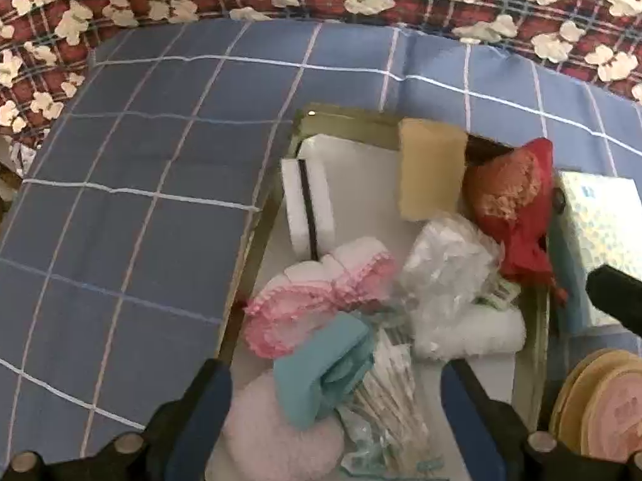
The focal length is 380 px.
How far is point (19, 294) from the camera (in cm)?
26.7
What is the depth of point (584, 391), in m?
0.208
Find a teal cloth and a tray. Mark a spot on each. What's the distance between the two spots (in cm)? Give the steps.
Teal cloth: pixel (325, 373), depth ~ 20.3 cm
Tray: pixel (246, 272), depth ~ 23.8 cm
Difference across the image ~ 7.4 cm
Depth difference = 23.8 - 20.3 = 3.5 cm
Total distance = sqrt(difference across the image**2 + depth difference**2) = sqrt(7.4**2 + 3.5**2) = 8.2 cm
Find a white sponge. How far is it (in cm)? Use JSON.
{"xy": [303, 209], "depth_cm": 22.9}
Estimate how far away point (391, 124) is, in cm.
28.6
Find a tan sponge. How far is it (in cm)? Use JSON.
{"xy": [431, 166], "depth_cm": 23.1}
